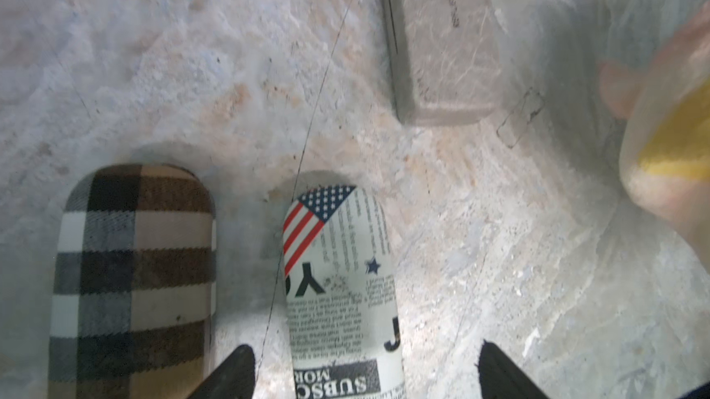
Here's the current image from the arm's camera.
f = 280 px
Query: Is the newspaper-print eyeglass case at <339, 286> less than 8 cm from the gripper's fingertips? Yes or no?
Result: yes
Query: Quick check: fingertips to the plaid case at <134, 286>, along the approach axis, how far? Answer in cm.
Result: The gripper's remaining advance to be level with the plaid case at <134, 286> is 3.0 cm.
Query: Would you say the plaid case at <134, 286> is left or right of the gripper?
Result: Relative to the gripper, the plaid case at <134, 286> is on the left.
